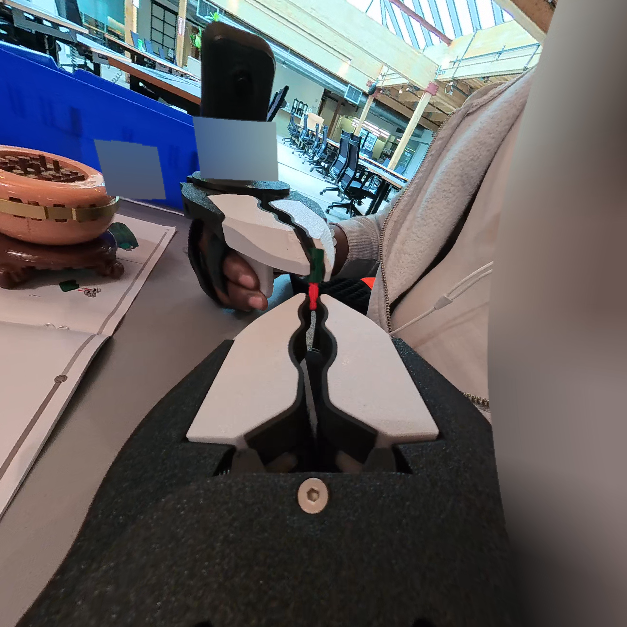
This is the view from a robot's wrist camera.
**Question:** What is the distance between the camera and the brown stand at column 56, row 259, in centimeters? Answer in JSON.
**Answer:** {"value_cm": 18.3}

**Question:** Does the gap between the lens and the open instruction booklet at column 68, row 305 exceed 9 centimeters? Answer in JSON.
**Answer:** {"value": true}

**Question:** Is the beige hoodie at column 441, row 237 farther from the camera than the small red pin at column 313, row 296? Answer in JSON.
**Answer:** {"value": true}

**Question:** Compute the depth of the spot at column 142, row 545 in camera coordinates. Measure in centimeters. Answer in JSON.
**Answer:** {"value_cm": 4.4}

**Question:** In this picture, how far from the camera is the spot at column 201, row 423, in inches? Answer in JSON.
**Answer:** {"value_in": 2.7}

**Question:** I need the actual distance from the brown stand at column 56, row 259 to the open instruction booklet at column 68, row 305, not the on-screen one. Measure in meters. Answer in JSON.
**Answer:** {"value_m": 0.033}

